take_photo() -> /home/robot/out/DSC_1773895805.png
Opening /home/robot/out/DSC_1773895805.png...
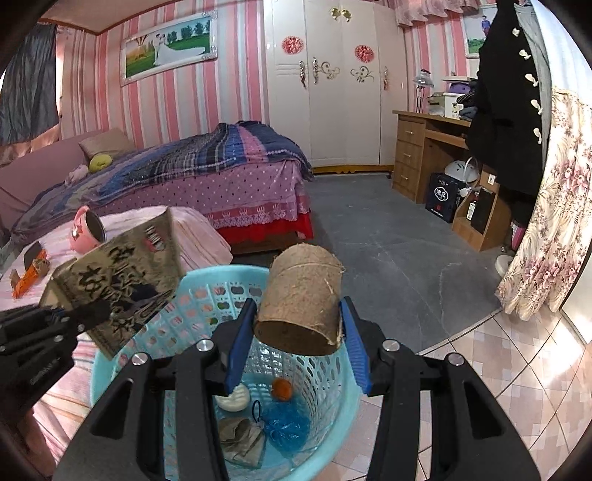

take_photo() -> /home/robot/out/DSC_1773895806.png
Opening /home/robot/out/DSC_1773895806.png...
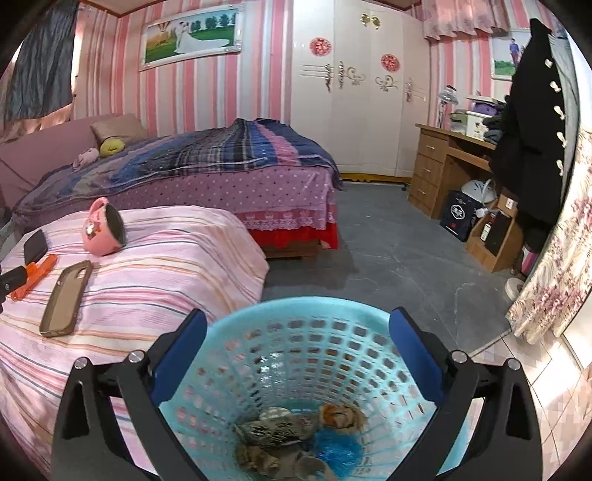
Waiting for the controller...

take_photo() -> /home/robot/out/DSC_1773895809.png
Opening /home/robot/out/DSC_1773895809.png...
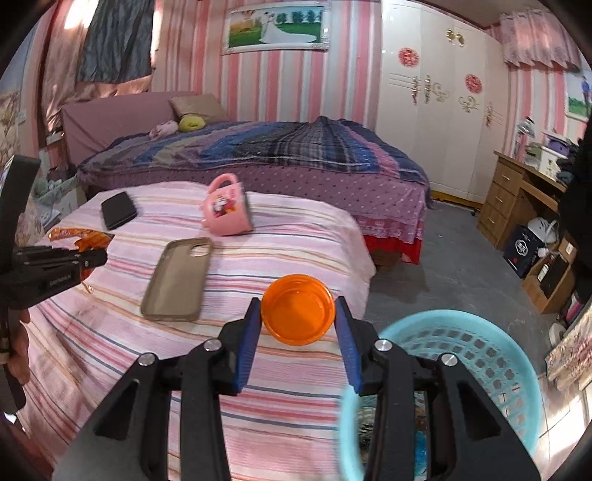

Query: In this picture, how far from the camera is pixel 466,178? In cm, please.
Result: 187.7 cm
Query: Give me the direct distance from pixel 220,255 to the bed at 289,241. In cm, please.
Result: 10.0 cm
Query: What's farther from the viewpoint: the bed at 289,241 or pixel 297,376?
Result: The bed at 289,241
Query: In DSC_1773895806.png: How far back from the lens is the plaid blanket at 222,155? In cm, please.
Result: 83.1 cm
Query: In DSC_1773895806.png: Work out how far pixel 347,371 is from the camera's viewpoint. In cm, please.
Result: 25.2 cm
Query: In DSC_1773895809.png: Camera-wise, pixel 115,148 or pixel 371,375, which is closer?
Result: Pixel 371,375
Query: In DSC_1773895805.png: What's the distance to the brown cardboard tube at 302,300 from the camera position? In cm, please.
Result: 11.6 cm
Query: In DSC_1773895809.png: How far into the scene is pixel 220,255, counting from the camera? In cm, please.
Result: 30.3 cm
